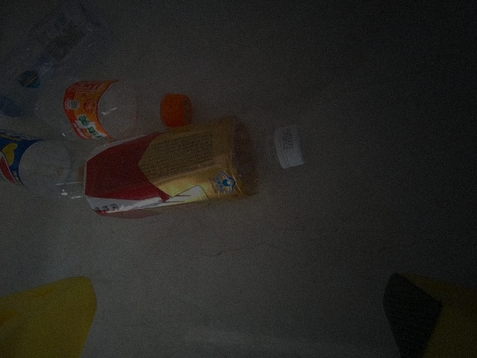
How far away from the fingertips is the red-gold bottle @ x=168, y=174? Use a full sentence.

The straight-line distance between the gripper tips and the red-gold bottle @ x=168, y=174 is 14.0 cm.

